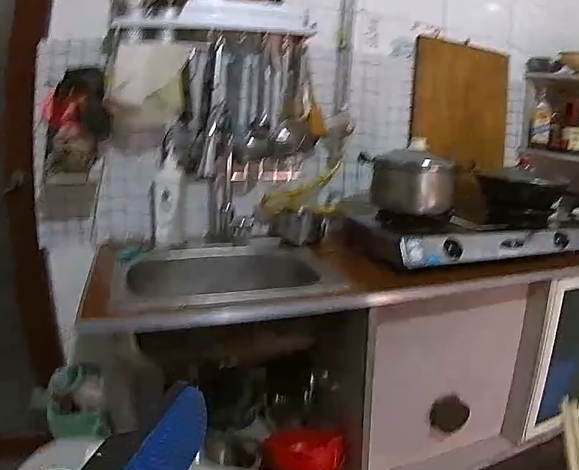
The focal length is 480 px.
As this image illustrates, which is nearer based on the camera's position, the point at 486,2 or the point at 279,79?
the point at 279,79

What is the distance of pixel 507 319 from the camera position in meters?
1.247

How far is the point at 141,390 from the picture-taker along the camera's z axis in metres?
1.472

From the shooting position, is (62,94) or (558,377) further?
(558,377)

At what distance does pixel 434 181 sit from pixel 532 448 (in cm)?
100.4

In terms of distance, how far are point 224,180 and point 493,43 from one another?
115.5 centimetres

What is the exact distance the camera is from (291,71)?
1395mm

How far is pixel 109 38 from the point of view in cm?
122.5

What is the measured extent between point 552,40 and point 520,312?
1256mm

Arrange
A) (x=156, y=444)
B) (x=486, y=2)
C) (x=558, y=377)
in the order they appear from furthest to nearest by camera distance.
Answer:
(x=486, y=2) > (x=558, y=377) > (x=156, y=444)

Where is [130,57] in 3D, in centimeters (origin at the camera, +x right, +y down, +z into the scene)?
(-43.1, -45.4, 113.7)

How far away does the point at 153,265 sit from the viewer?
118.3 centimetres

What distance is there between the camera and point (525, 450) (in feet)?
4.497

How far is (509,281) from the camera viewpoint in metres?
1.122

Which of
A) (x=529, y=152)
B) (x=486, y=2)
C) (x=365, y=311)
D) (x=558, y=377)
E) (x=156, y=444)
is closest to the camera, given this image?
(x=156, y=444)

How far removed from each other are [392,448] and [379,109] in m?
1.076

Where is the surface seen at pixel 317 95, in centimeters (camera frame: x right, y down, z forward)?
(7.6, -43.8, 146.3)

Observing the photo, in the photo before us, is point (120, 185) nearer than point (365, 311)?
No

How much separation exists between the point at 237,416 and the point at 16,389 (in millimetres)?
807

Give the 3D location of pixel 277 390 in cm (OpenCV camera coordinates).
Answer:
(-4.8, 47.8, 143.3)

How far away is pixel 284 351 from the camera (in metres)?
1.077

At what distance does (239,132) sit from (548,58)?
4.160 ft

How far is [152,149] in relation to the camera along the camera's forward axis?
4.476 feet
